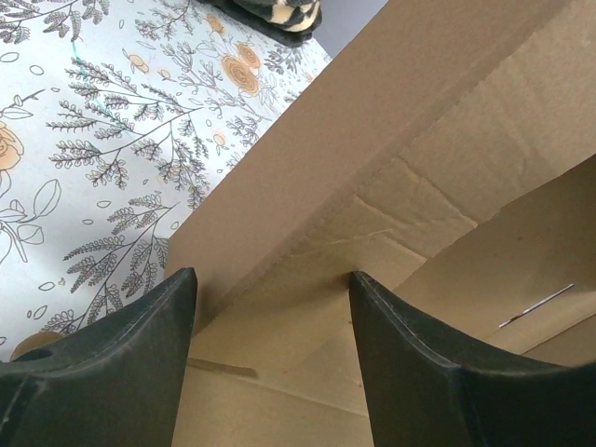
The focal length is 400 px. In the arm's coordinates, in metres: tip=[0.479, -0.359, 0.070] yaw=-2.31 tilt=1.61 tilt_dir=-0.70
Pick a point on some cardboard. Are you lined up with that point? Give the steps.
Cardboard: pixel (477, 92)
Where the gripper would land if lowered straight down: (274, 278)
Gap right in the image ≈ -0.009 m, ignoring height (the point only appears right of the landing spot because of the viewpoint)
Gap up in the image ≈ 0.005 m
Image right, in the arm's axes = (cos(yaw), sin(yaw)) = (cos(-2.31), sin(-2.31)) = (-0.674, -0.739)
Image up, in the arm's axes = (-sin(yaw), cos(yaw)) = (0.739, -0.674)
Move = gap right · image right + gap up · image up = -0.009 · (-0.674, -0.739) + 0.005 · (0.739, -0.674) = (0.010, 0.003) m
Goal = tip + move = (0.479, -0.359) + (0.010, 0.003) = (0.489, -0.356) m
Distance to move = √(0.010² + 0.003²) = 0.010 m
Lined up (within 0.02 m)? 0.010 < 0.02, so yes
